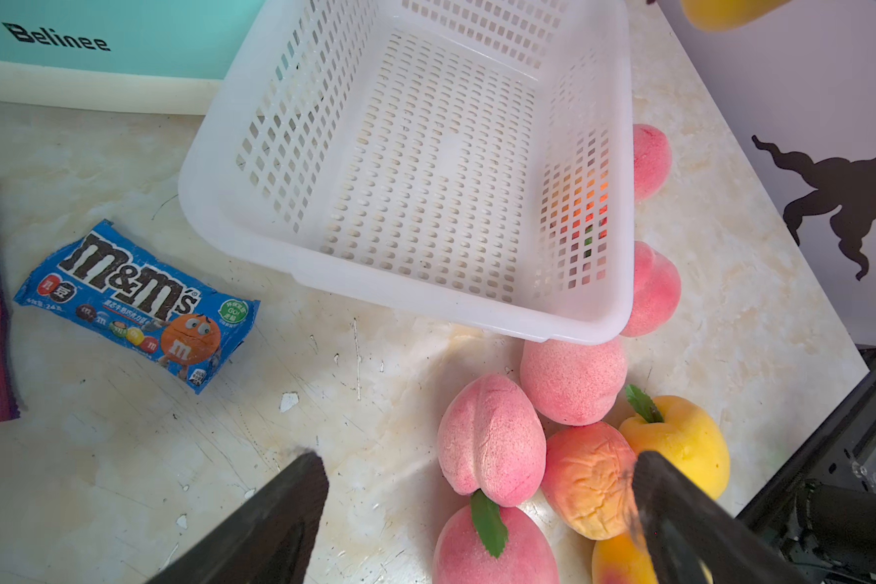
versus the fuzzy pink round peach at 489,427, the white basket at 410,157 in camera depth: farther
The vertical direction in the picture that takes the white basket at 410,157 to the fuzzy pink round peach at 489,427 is down.
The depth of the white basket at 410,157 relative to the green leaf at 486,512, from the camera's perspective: farther.
